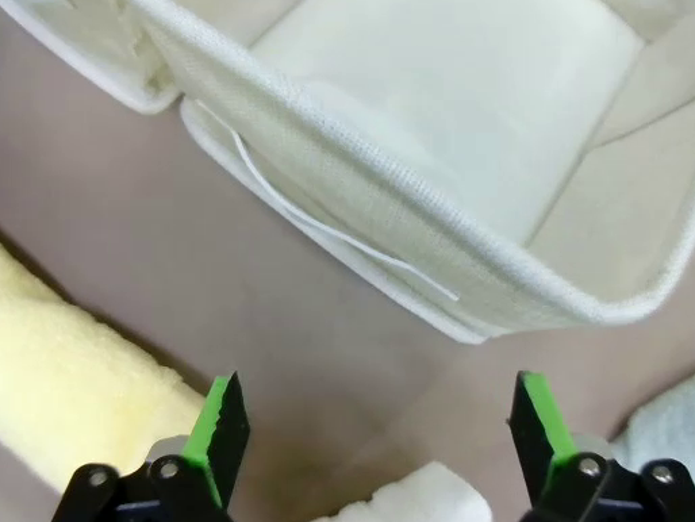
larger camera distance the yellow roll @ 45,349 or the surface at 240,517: surface at 240,517
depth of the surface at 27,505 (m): 0.223
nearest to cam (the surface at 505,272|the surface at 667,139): surface at 505,272
